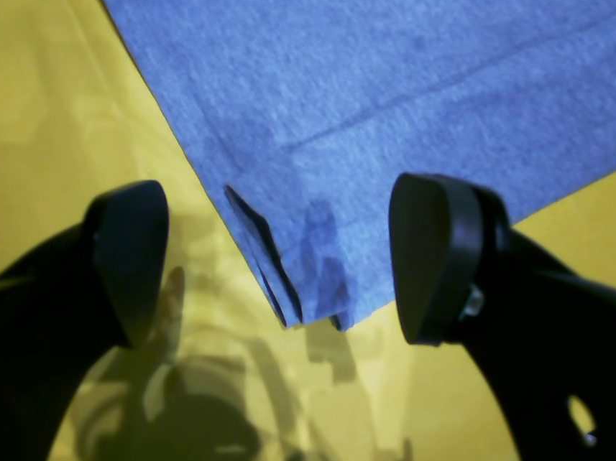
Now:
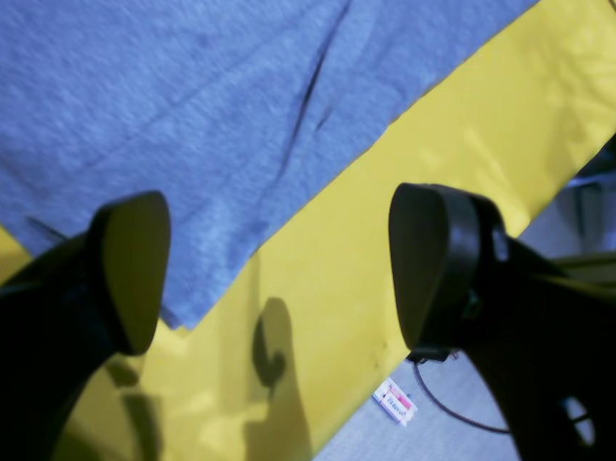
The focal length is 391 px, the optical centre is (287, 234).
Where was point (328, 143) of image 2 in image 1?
[539, 165]
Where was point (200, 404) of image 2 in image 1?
[353, 410]
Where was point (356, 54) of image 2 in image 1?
[591, 66]
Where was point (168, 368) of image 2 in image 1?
[329, 365]
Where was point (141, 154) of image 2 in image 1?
[341, 152]
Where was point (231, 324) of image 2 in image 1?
[397, 339]
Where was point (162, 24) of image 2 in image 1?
[381, 26]
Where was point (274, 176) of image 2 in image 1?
hidden
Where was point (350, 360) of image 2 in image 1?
hidden
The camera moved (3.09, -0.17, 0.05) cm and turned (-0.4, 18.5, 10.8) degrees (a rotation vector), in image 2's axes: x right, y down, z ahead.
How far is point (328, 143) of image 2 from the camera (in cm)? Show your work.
In image 1: (539, 165)
Lens distortion: small
With the camera's turn undone = (539, 165) rotated by (0.4, -18.5, -10.8) degrees = (373, 142)
Shift in x = 373 - 328 = 45 px
Pixels from centre = 373 - 287 = 86 px
Depth = (focal length · move right - pixels from centre · move ahead) / shift = (391 · 3.09 - 86 · 0.05) / 45 = (1208.19 - 4.3) / 45 = 1203.89 / 45 = 26.8 cm
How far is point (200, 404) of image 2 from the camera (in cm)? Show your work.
In image 1: (353, 410)
Lens distortion: small
With the camera's turn undone = (353, 410) rotated by (0.4, -18.5, -10.8) degrees = (258, 401)
Shift in x = 258 - 200 = 58 px
Pixels from centre = 258 - 287 = -29 px
Depth = (focal length · move right - pixels from centre · move ahead) / shift = (391 · 3.09 - (-29) · 0.05) / 58 = (1208.19 - (-1.45)) / 58 = 1209.64 / 58 = 20.9 cm
